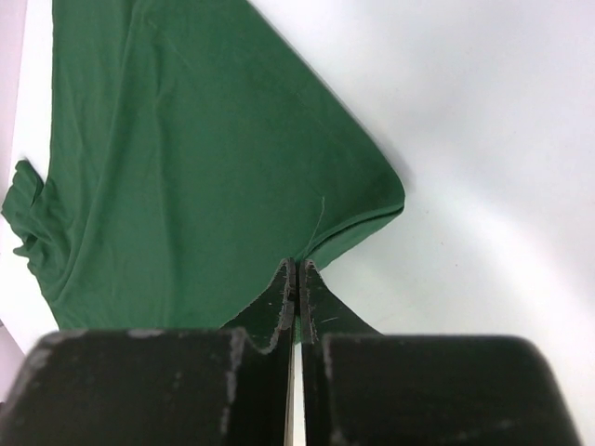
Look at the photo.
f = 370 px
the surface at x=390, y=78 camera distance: 20.8 centimeters.
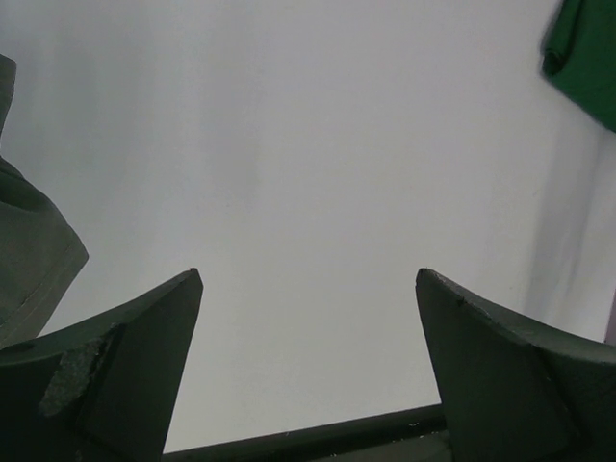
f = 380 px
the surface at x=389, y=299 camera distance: 44.8 centimeters.
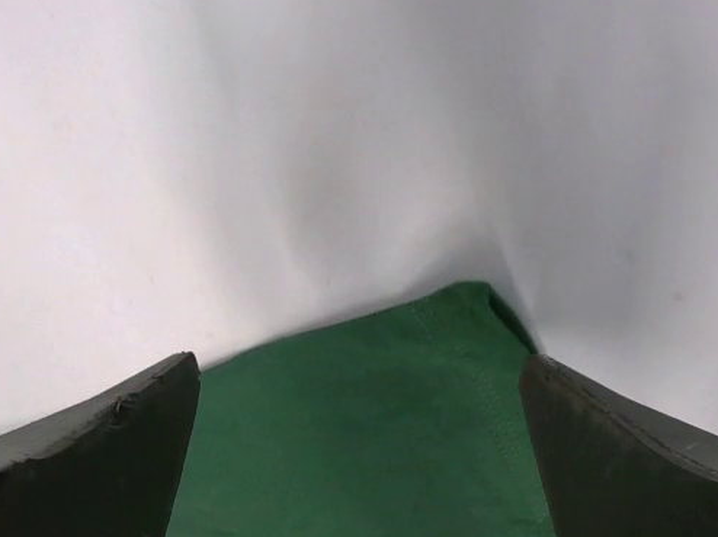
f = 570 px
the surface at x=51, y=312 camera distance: 25.9 centimeters.
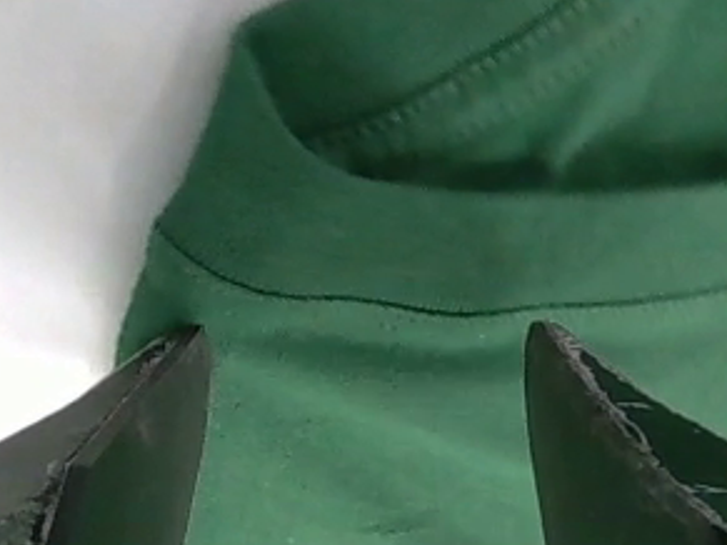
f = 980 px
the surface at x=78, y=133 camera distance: 13.4 centimeters.
